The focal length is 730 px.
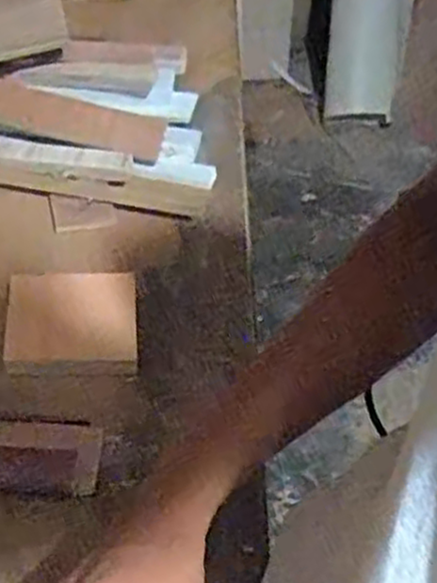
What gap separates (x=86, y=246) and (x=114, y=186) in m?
0.088

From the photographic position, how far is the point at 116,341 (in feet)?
2.093

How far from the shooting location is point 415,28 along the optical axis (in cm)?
249.5

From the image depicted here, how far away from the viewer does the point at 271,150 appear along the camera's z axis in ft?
7.521

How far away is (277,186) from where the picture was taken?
224.5 cm

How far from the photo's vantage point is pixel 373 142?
2.389 metres

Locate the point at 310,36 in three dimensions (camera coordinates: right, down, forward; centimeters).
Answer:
(28.6, -82.3, 269.4)

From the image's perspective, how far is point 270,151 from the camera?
7.516ft

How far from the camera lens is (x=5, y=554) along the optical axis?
0.489 metres

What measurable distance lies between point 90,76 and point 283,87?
184.9 centimetres

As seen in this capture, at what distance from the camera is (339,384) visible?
461 mm

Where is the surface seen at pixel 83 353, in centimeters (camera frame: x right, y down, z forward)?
(-11.7, 5.4, 62.0)

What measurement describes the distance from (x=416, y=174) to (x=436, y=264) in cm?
202.0

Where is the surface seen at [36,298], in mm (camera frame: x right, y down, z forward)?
(-171, 7, 673)

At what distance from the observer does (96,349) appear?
24.49 inches

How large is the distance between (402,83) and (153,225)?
6.192ft

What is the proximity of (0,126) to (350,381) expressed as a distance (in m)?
0.563

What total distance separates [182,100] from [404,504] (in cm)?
68.5
